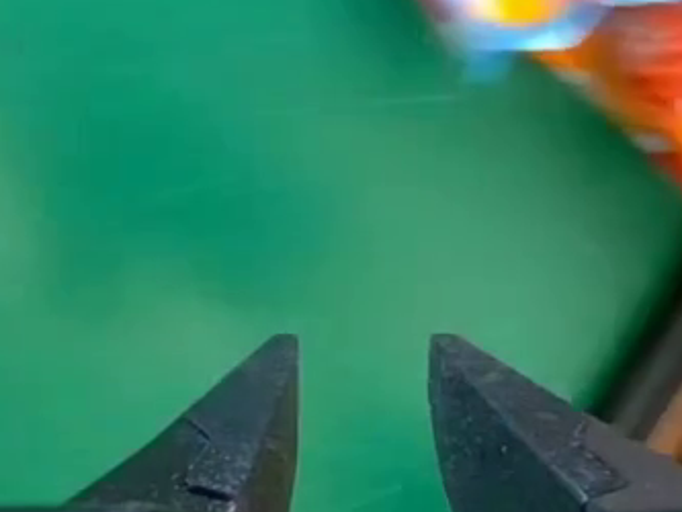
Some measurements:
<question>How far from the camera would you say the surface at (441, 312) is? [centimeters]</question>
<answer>23.3 cm.</answer>
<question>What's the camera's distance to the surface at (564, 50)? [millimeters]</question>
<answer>212 mm.</answer>
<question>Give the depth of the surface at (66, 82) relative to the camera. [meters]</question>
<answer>0.193 m.</answer>
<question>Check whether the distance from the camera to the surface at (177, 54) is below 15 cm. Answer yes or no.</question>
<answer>No.</answer>
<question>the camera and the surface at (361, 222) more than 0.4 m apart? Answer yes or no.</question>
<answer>No.</answer>
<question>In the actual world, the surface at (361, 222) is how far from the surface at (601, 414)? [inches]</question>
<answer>4.6 in.</answer>
